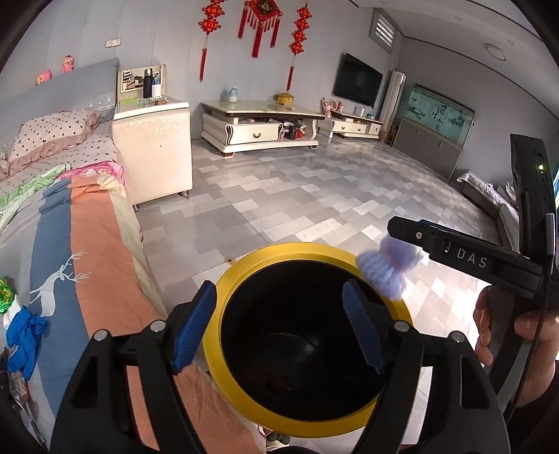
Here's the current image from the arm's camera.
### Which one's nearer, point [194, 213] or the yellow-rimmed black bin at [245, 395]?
The yellow-rimmed black bin at [245, 395], by the look of it.

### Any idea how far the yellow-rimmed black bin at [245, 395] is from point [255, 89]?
Somewhere around 2.845m.

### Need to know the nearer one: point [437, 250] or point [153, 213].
Point [437, 250] is nearer the lens.

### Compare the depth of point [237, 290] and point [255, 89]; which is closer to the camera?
Point [237, 290] is closer to the camera.

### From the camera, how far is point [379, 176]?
About 2.301m.

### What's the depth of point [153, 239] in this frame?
The depth is 0.979m.

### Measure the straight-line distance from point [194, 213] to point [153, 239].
Looks like 0.304m.

